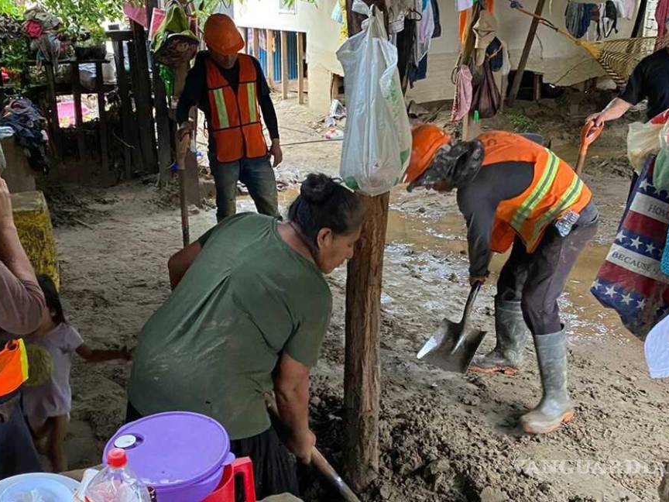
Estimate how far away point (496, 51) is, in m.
7.250
